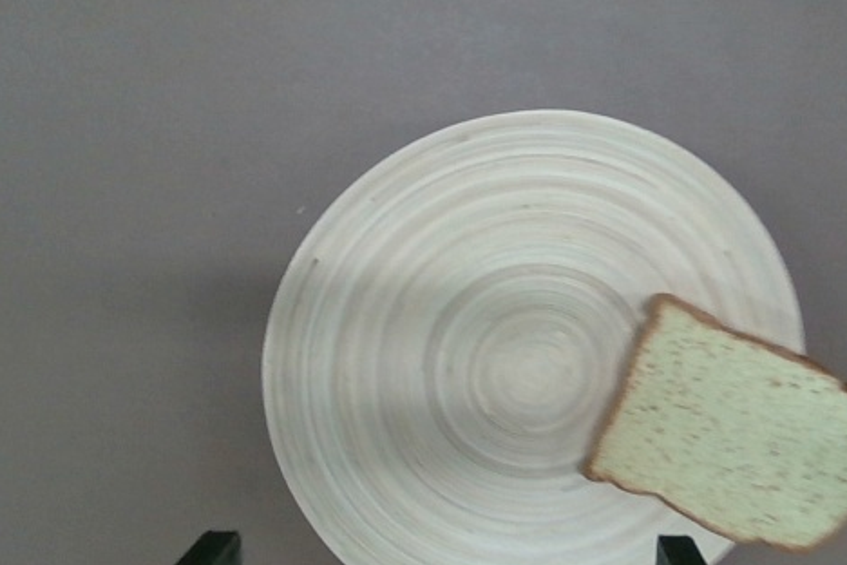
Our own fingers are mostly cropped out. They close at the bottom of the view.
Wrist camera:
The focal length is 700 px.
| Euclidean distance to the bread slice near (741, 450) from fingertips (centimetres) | 26.8 |
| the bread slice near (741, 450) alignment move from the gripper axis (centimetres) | 14.5 to the right / 4.9 down |
